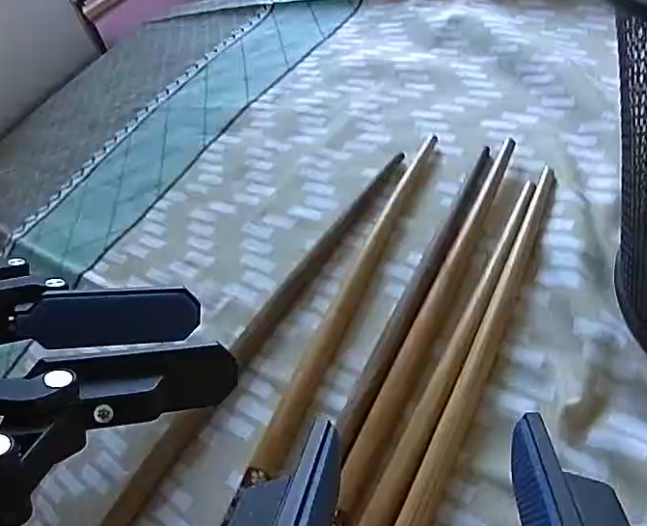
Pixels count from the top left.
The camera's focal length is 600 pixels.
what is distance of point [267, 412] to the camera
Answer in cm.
Around 17.1 centimeters.

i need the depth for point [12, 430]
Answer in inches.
Point [12, 430] sits about 4.5 inches away.

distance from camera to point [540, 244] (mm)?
Estimated at 176 millimeters.

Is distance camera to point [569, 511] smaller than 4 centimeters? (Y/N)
N.

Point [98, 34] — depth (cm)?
The camera is 62.5 centimeters from point [98, 34].

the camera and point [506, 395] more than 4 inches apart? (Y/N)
Y.

